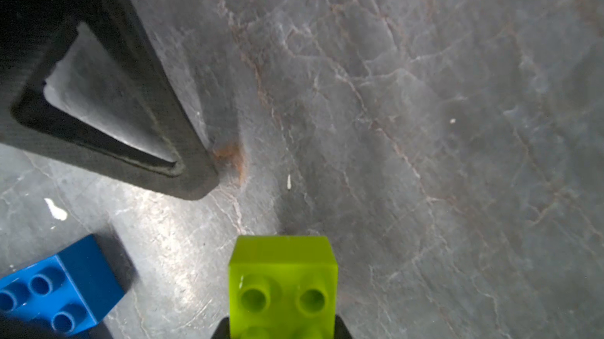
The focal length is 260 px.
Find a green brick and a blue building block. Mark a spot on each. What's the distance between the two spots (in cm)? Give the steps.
Green brick: pixel (283, 270), depth ≈ 7.4 cm
Blue building block: pixel (62, 294), depth ≈ 10.3 cm
Difference in the image plane ≈ 8.9 cm
Depth difference = 10.3 − 7.4 = 2.9 cm
Straight-line distance = √(difference in the image plane² + depth difference²) = √(8.9² + 2.9²) = 9.4 cm
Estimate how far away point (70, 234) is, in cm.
11.8
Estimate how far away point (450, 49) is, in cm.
10.3
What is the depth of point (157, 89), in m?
0.081
